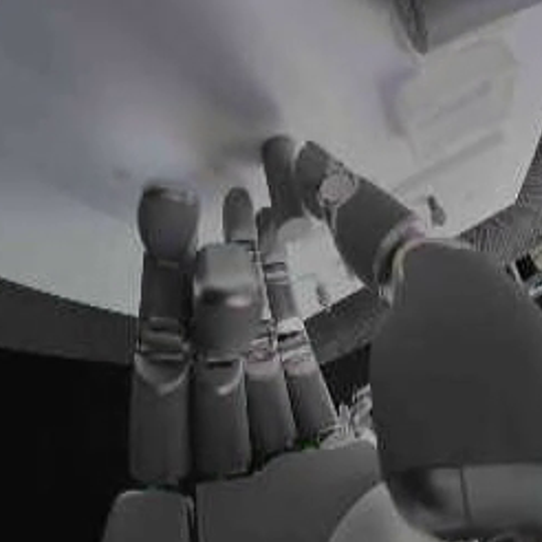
Q: How far away does point (386, 42) sit from the point where this was shot?
A: roughly 112 millimetres
Q: Would you say point (395, 153) lies more than 100 millimetres from where the camera is?
A: yes
Q: Does point (340, 344) or point (124, 230) sit farther from the camera?
A: point (340, 344)
Q: depth of point (327, 137)
A: roughly 153 millimetres
Q: How far is point (386, 177) from me, looking through this camera?
A: roughly 192 millimetres
Q: how far away is point (450, 104) from the camera in this shot
A: roughly 136 millimetres
